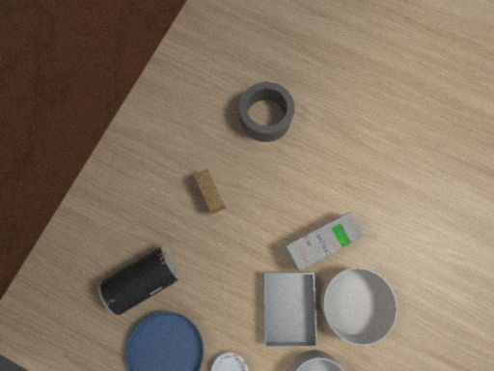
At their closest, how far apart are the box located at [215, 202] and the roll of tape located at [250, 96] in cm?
10.8 centimetres

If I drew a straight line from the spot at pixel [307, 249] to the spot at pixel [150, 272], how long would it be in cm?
26.2 centimetres

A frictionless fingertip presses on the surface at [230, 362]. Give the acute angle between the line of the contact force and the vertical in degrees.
0 degrees

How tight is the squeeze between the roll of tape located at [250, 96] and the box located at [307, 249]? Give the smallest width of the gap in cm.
18.8 centimetres

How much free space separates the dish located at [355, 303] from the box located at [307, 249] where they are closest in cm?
3.4 centimetres

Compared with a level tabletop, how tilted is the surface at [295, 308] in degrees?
0 degrees

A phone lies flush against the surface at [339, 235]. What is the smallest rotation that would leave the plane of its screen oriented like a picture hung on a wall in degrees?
90 degrees

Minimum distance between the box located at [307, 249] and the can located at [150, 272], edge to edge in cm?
18.6 centimetres

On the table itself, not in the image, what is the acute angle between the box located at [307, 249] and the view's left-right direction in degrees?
27 degrees

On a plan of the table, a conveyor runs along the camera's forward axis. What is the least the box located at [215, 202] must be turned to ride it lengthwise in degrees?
26 degrees

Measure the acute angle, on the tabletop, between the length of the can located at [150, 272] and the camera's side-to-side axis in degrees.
30 degrees

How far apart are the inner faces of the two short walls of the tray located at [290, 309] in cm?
11.5 centimetres

